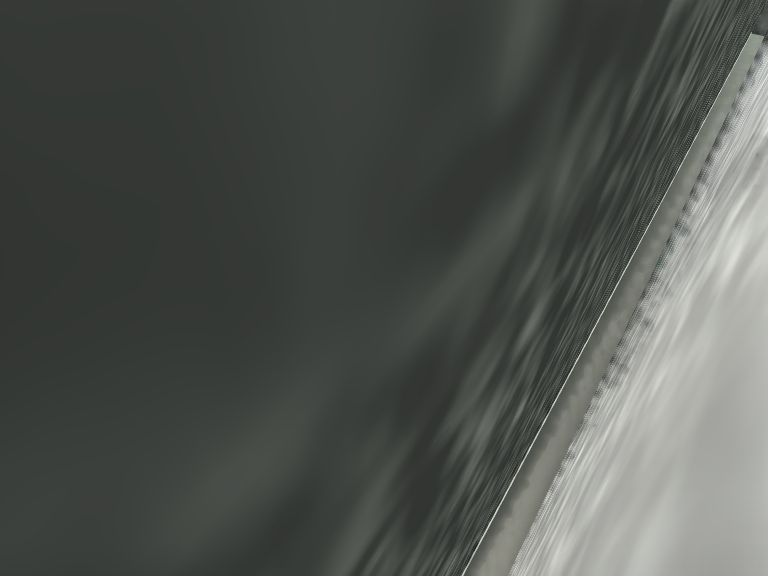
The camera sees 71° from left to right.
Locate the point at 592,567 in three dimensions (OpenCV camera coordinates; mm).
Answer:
(115, 154, 293)

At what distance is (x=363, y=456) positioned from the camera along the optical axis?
0.626 feet

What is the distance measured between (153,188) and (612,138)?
371mm

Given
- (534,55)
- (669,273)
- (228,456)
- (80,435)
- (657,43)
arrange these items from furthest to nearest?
(669,273), (657,43), (534,55), (228,456), (80,435)

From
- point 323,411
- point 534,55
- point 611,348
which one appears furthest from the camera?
point 611,348

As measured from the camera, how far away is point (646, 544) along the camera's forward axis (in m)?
0.21

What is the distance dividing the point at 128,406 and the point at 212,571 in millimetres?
69

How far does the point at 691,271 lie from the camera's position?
574 millimetres

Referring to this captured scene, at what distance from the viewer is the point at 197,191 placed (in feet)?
0.24

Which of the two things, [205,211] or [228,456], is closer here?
[205,211]

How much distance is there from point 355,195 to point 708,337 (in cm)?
26.2

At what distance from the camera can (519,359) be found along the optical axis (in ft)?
1.51

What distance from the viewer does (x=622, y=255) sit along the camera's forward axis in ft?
4.52

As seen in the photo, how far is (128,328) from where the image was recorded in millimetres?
73

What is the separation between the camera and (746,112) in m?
1.10

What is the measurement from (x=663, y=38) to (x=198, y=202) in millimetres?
410

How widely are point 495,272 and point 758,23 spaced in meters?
5.60

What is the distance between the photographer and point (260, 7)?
0.07 metres

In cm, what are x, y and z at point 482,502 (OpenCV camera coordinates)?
(15.5, 33.8, 84.2)

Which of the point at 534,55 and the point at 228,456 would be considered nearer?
the point at 228,456

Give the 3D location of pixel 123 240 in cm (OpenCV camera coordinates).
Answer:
(-3.2, -0.6, 6.6)

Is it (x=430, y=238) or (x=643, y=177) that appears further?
(x=643, y=177)

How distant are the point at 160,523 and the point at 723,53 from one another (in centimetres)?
168.3
